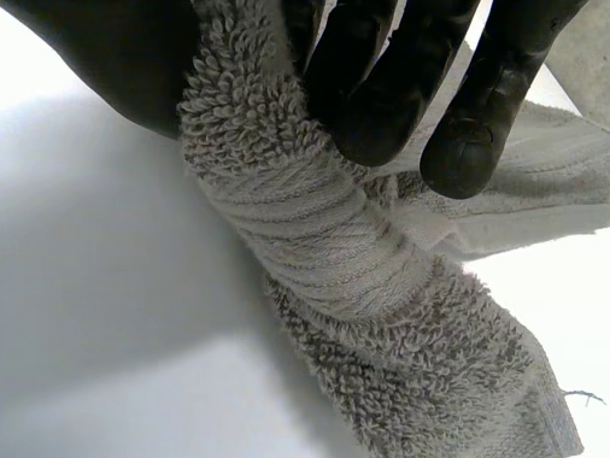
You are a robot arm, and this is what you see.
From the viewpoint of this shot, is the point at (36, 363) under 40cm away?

Yes

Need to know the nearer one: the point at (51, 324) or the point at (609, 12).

The point at (51, 324)

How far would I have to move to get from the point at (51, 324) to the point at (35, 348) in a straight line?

1.1cm

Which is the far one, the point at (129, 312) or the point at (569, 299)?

The point at (569, 299)

